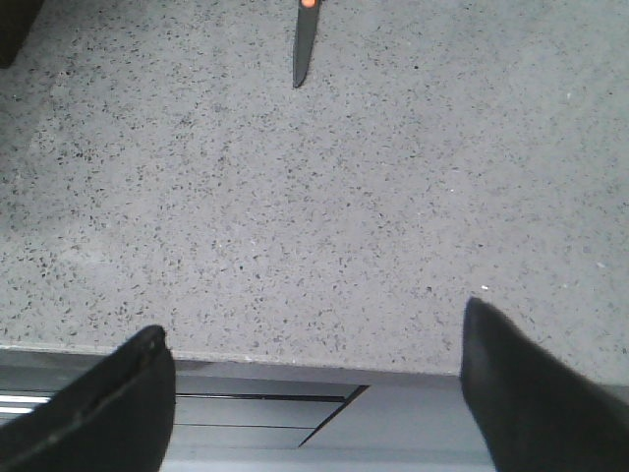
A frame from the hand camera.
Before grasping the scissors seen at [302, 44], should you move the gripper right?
No
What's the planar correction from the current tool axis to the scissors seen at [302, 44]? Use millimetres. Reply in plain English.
Shift 12 mm left and 69 mm up.
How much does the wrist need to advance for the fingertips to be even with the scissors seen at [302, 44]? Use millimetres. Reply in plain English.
Still 272 mm.
